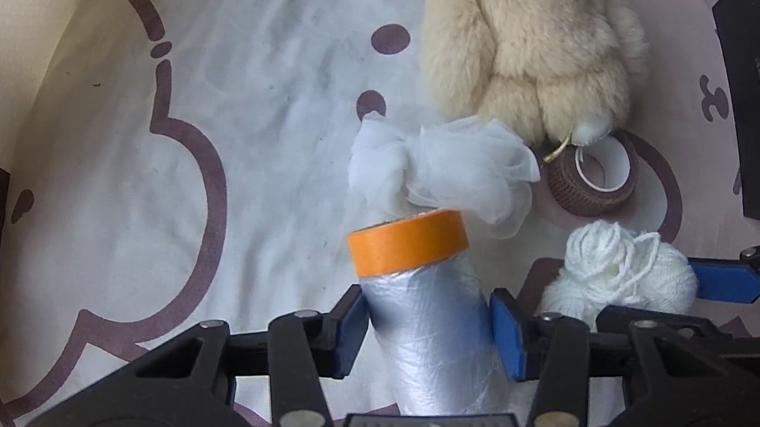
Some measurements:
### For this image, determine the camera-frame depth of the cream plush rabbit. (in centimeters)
Estimated at 17.1 centimetres.

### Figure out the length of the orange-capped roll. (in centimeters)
Around 3.9 centimetres, longest side.

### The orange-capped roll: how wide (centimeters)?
About 1.6 centimetres, judging by the image.

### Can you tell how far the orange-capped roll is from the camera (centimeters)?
Around 13.9 centimetres.

